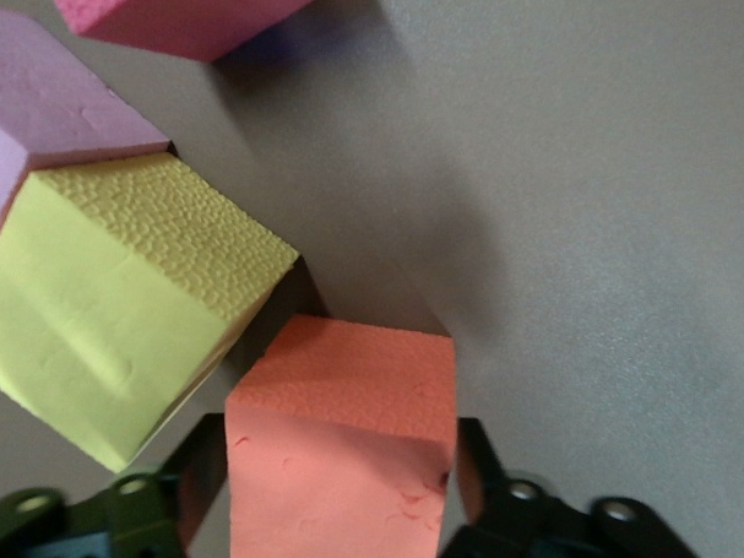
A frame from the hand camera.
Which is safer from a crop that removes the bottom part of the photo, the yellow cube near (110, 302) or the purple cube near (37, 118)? The purple cube.
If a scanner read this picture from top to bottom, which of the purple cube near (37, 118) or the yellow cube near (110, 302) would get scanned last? The yellow cube.
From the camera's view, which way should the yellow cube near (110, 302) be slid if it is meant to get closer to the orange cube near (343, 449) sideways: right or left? Right.
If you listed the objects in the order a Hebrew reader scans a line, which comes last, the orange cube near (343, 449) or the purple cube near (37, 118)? The purple cube.
